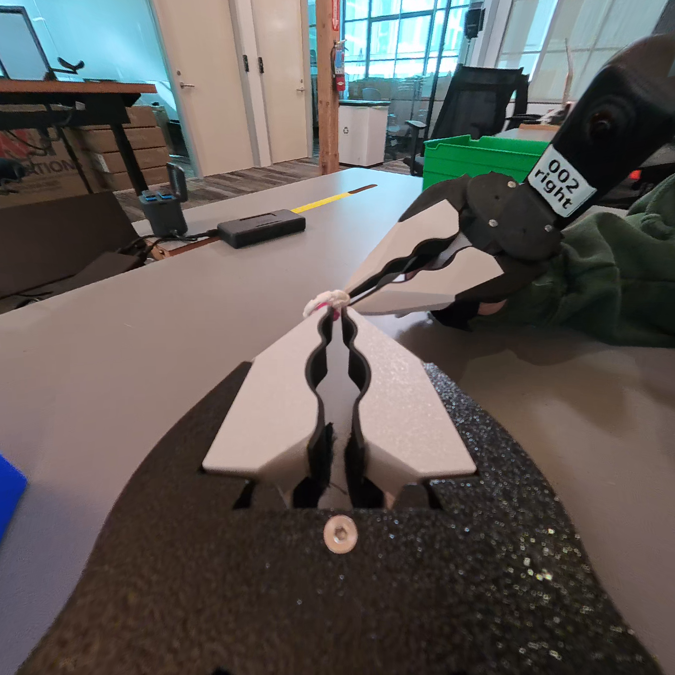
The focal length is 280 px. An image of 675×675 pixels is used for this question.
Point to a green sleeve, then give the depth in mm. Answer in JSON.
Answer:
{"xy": [602, 284], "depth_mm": 249}

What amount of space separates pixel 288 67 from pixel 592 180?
17.722 feet

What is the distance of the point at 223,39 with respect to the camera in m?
3.284

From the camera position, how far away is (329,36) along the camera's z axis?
9.171 feet

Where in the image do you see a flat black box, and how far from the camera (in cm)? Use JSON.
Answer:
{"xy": [261, 228], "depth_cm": 42.1}

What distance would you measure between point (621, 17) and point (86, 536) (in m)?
7.282

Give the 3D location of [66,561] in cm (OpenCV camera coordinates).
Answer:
(-13.0, 10.8, 13.6)

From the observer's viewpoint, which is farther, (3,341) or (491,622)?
(3,341)

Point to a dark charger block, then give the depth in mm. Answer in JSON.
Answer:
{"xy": [162, 215], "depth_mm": 409}

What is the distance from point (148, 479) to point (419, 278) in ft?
0.504

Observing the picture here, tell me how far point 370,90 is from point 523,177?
546.1 cm

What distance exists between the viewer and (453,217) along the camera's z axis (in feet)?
0.611

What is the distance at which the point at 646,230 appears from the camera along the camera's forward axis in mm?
262

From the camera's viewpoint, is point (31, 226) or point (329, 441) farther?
point (31, 226)

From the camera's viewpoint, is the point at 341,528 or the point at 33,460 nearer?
the point at 341,528

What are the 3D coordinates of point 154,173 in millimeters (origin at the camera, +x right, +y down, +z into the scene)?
(-2128, -1911, 3300)

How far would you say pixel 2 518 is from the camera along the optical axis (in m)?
0.142

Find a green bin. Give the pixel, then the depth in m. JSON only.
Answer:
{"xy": [475, 157], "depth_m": 0.524}

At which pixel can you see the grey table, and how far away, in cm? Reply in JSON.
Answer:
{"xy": [182, 328], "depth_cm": 27.2}

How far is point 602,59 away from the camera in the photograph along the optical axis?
13.488 ft

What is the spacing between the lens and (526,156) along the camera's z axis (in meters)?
0.473

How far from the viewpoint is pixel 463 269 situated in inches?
6.88
